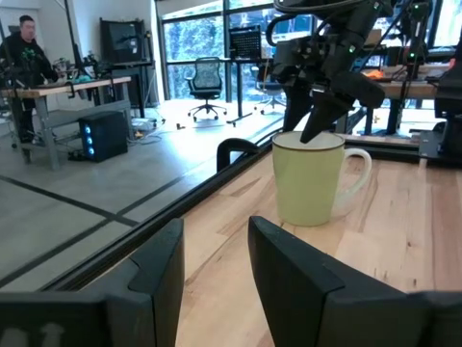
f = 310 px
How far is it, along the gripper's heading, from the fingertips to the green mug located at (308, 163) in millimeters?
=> About 285 millimetres
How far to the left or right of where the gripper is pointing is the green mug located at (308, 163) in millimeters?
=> Right: 145 millimetres
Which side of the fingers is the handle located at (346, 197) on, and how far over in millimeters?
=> Right: 241 millimetres
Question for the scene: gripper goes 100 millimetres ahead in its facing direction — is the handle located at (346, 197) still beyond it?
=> Yes
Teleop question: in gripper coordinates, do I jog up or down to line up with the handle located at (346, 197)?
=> Down
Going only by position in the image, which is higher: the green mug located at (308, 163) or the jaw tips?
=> The green mug located at (308, 163)
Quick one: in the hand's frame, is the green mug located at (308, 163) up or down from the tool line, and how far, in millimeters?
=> Down: 65 millimetres
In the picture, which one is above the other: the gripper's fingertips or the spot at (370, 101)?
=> The spot at (370, 101)
